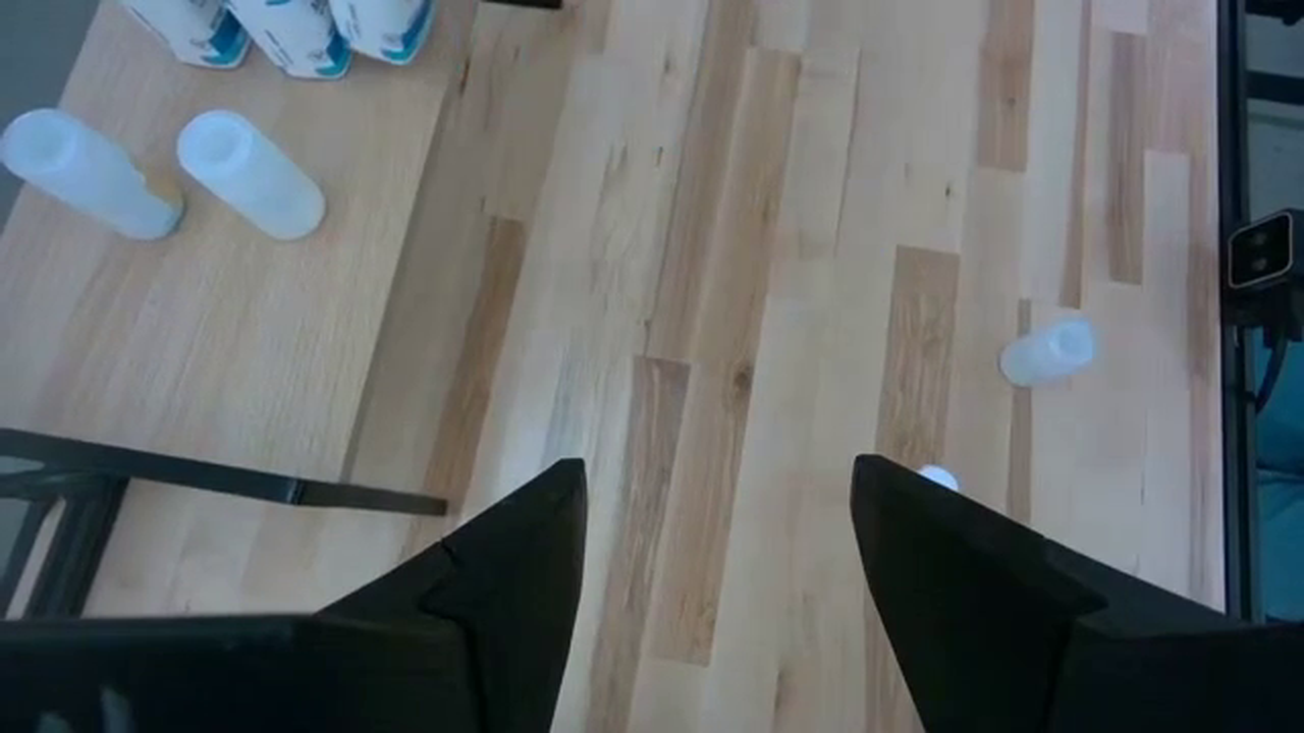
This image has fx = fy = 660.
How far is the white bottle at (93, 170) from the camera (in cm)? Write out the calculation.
Actual span ~ 3.3 cm
Edge pixels: (74, 206), (111, 141)
Span in the image = sqrt((111 - 74)**2 + (206 - 141)**2) = 75 px
Distance = focal length * actual span / span in the image = 660 * 3.3 / 75 = 29.0 cm
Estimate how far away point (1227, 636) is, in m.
0.044
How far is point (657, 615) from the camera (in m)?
0.420
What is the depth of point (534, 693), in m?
0.078
